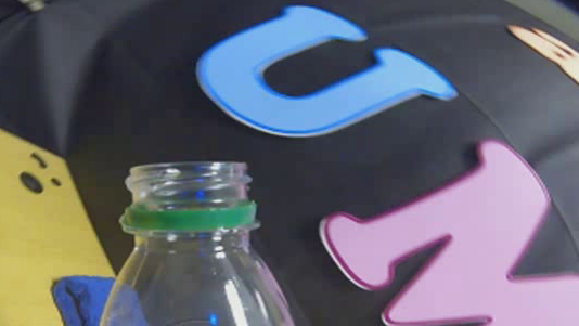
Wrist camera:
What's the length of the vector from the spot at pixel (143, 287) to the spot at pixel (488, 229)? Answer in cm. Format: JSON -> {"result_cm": 44.6}
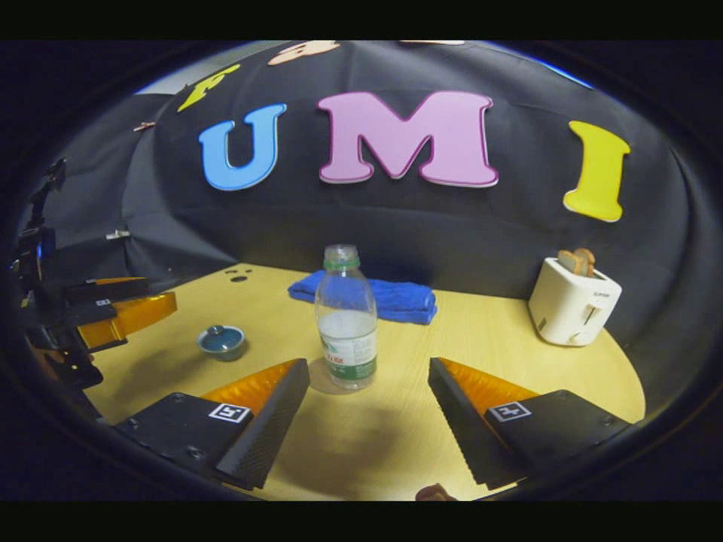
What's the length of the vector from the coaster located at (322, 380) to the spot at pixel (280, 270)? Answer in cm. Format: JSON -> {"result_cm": 51.5}
